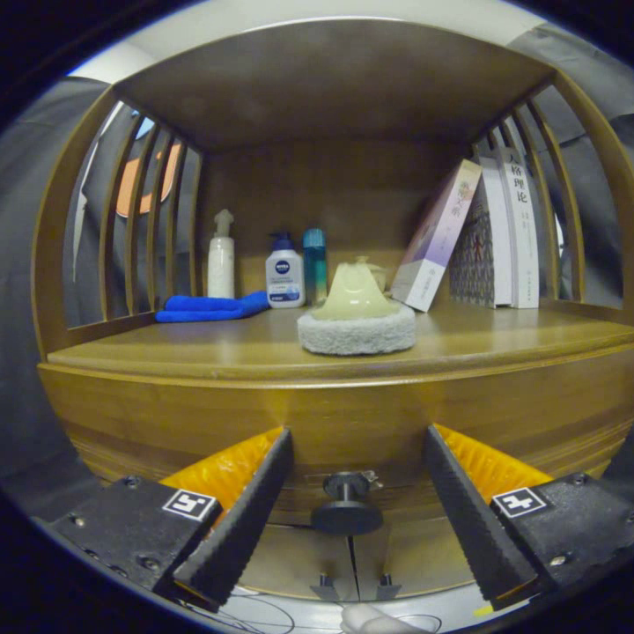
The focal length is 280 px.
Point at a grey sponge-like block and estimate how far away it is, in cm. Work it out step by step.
Location: (372, 335)
Edge pixels: (299, 336), (414, 327)
Apparent size = sqrt((414 - 299)^2 + (336 - 327)^2) = 115 px
Physical size: about 6.7 cm
Depth = focal length * physical size / apparent size = 280 * 6.7 / 115 = 16.3 cm
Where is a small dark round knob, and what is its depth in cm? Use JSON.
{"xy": [344, 516], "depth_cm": 9.9}
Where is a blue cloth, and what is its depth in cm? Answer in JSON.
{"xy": [187, 309], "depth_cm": 32.6}
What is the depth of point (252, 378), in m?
0.135
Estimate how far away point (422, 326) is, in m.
0.236
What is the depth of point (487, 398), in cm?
13.6
